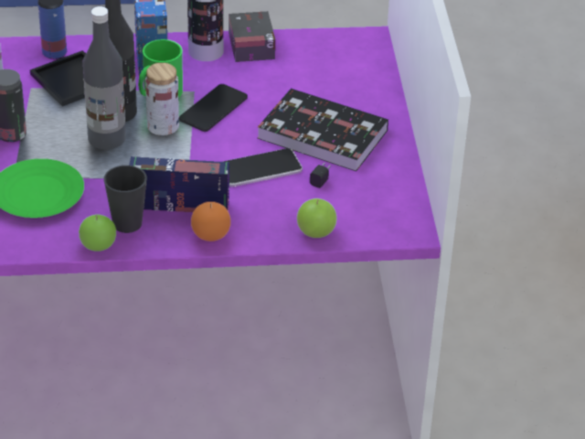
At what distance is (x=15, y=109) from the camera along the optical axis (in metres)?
3.248

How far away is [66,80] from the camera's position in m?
3.462

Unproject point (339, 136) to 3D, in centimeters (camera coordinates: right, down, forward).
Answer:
(9.4, -16.5, 330.0)

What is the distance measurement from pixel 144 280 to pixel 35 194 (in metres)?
0.758

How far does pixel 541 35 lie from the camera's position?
4.716m

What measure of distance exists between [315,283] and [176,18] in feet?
3.815

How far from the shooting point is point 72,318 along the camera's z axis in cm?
379.2

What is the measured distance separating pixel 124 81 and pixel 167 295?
0.719 meters

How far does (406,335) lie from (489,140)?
93.9 cm

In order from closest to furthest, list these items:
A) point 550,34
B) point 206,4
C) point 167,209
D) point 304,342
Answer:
point 167,209, point 206,4, point 304,342, point 550,34

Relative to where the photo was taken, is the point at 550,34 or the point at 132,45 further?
the point at 550,34

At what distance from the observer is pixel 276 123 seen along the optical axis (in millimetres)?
3329

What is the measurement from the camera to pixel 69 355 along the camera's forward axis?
370.3cm

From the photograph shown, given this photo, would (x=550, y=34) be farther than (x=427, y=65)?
Yes

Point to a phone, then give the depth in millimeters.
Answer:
(263, 166), 3255 millimeters

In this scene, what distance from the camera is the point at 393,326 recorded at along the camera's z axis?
374.8 cm

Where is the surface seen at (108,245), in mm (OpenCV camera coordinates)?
(-338, 48, 3044)

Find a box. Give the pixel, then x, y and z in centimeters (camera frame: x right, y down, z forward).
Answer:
[183, 183], at (-20.5, -6.8, 311.1)

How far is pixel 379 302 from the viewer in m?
3.861
